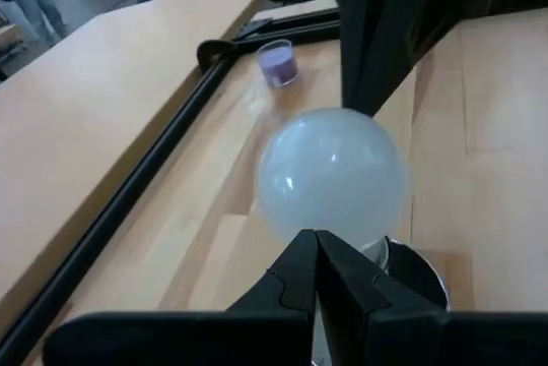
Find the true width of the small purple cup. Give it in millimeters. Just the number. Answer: 46
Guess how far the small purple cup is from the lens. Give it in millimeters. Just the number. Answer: 432
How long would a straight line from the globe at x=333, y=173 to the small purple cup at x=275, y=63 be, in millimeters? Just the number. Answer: 350
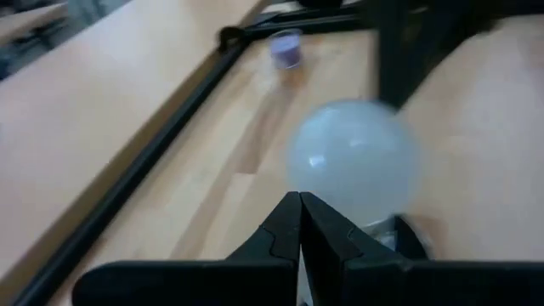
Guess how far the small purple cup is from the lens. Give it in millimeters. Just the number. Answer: 431
